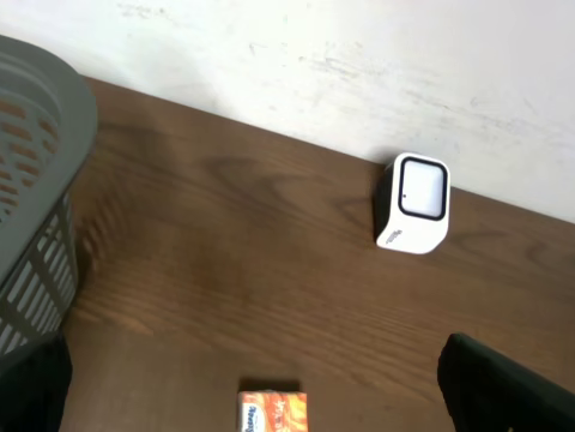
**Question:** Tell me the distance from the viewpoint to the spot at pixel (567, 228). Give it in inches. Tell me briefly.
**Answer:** The spot at pixel (567, 228) appears at a camera distance of 28.3 in.

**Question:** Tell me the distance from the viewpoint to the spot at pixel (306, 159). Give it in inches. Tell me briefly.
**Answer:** The spot at pixel (306, 159) appears at a camera distance of 24.6 in.

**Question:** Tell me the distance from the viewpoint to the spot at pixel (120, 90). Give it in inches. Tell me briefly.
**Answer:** The spot at pixel (120, 90) appears at a camera distance of 23.1 in.

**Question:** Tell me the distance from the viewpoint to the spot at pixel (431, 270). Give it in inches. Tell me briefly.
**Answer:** The spot at pixel (431, 270) appears at a camera distance of 23.2 in.

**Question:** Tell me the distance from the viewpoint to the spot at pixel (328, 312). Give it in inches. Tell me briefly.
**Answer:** The spot at pixel (328, 312) appears at a camera distance of 20.1 in.

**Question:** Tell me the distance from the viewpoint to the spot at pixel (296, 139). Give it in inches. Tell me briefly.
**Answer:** The spot at pixel (296, 139) appears at a camera distance of 25.2 in.

